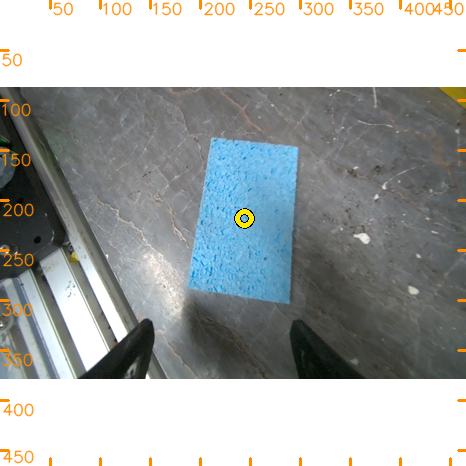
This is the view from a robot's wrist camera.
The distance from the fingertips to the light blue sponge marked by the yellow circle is 7.4 cm.
